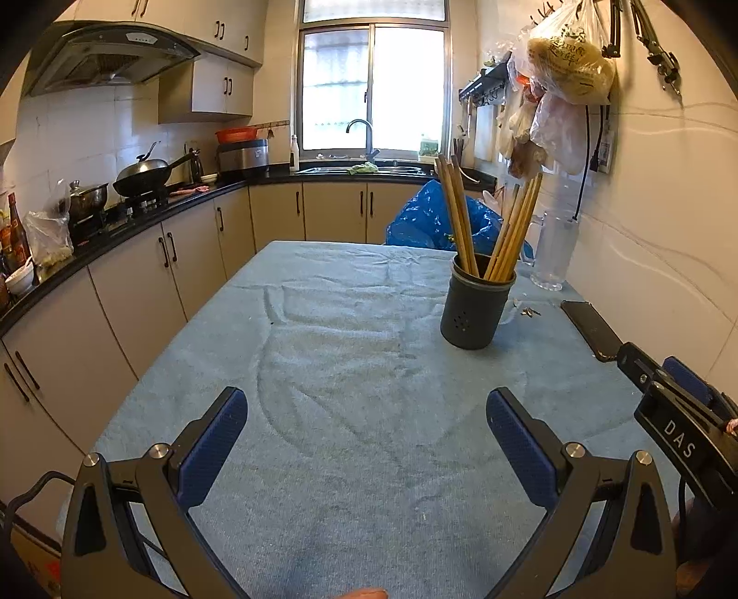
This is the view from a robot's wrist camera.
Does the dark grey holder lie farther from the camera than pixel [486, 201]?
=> nope
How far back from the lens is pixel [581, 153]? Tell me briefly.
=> Pixel [581, 153] appears at a camera distance of 519 mm.
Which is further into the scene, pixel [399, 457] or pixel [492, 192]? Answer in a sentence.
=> From the camera's viewpoint, the farther of pixel [399, 457] and pixel [492, 192] is pixel [492, 192].
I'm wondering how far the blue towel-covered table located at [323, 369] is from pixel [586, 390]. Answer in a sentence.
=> Measured in 3D, the distance from pixel [586, 390] to the blue towel-covered table located at [323, 369] is 330 mm.
